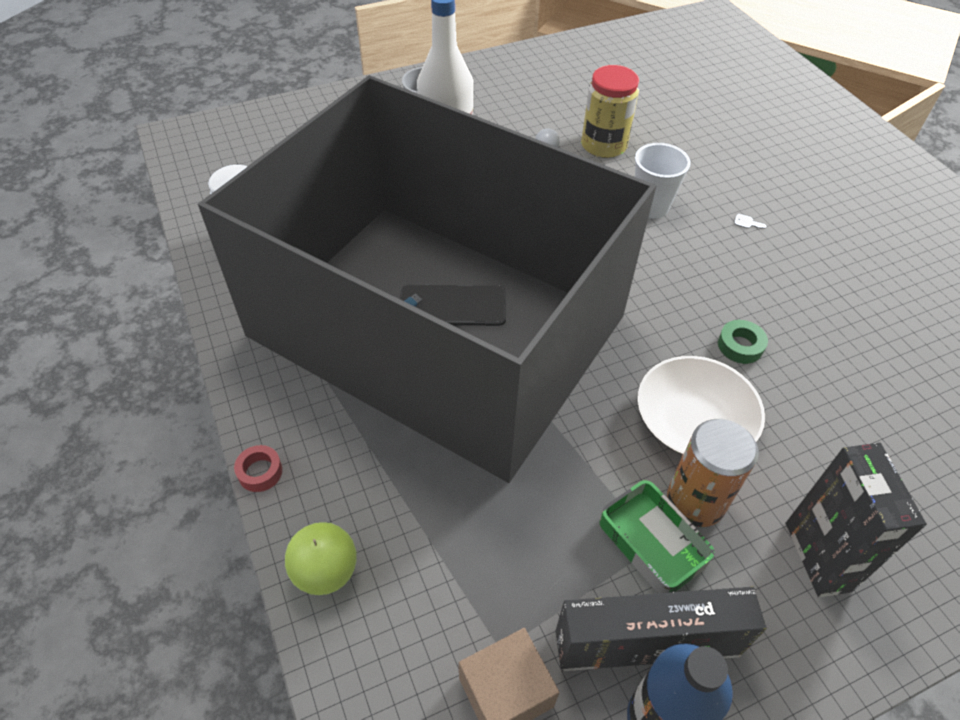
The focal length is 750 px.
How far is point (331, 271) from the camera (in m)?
0.74
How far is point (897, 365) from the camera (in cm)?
95.7
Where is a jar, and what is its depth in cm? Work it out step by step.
Pixel: (610, 111)
Edges: (586, 107), (633, 115)
Size in the image = √((633 - 586)² + (115 - 107)²) = 48 px
True size ≈ 7.2 cm
Depth = focal length · true size / size in the image = 750 · 7.2 / 48 = 112.5 cm
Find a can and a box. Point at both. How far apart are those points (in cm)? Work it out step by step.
Can: pixel (712, 471), depth ≈ 72.3 cm
Box: pixel (853, 520), depth ≈ 68.9 cm
Difference in the image plane ≈ 12.6 cm
Depth difference = 72.3 - 68.9 = 3.4 cm
Distance = √(difference in the image plane² + depth difference²) = √(12.6² + 3.4²) = 13.1 cm
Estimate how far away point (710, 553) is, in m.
0.77
